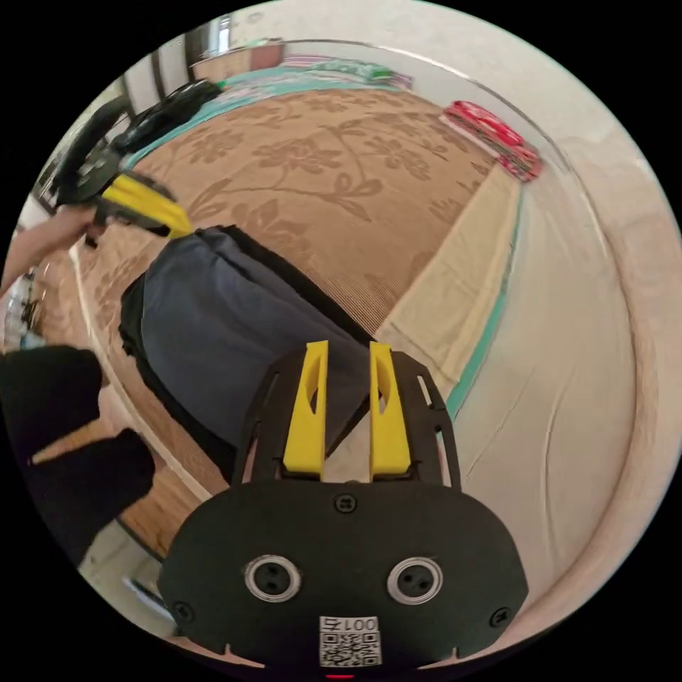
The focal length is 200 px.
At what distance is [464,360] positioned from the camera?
0.28m

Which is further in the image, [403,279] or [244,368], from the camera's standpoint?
[403,279]

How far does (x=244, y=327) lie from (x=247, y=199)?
26.4cm

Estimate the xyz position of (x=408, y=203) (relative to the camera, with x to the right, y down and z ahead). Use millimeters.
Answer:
(130, -285, 323)

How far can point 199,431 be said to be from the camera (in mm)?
189

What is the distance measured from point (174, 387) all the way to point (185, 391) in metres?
0.02

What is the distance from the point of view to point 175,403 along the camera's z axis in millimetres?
187

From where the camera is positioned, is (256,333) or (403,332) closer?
(256,333)

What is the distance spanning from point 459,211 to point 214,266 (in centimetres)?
49.8

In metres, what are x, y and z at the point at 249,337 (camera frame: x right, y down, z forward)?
(-0.105, -0.010, 0.207)

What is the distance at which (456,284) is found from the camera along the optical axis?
301 millimetres

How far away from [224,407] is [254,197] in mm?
350

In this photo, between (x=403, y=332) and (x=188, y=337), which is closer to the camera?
(x=188, y=337)

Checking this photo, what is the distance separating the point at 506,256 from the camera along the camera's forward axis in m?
0.35

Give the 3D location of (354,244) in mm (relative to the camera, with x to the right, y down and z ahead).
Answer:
(16, -159, 284)

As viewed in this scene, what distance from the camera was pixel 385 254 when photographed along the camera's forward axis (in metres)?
0.29

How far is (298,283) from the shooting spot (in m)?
0.25

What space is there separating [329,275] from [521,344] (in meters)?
0.38

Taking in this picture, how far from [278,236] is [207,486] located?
38.8cm

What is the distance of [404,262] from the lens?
0.957 feet

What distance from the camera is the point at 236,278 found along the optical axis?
21.4 cm
